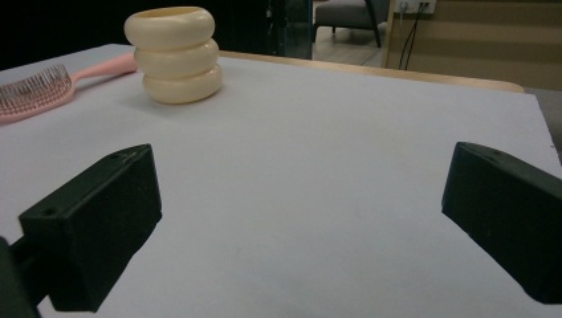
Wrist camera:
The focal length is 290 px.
I'd like the distance from the camera to the surface at 199,147. Measure in inches. Answer: Approx. 10.9 inches
Would you say the surface at 309,32 sits under 60 inches away from the camera? Answer yes or no. Answer: No
how far between the surface at 286,129 and the surface at 199,147
Measure in inches. Answer: Approx. 3.5 inches
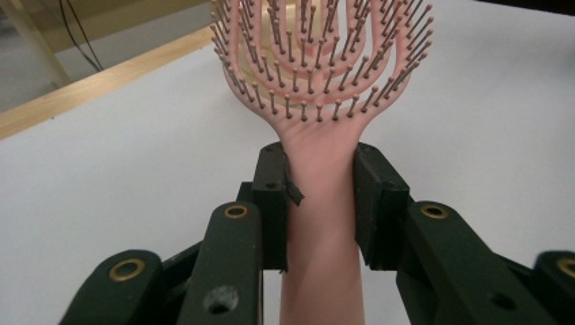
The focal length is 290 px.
I'd like the distance from the camera to the surface at 336,109. Measure in inches. Answer: Approx. 3.8 inches
Would you say the surface at 448,45 sits under 7 inches away from the camera? Answer yes or no. Answer: No
how far between the surface at 353,267 and the surface at 434,113
Measure in inches. Answer: Approx. 9.8 inches
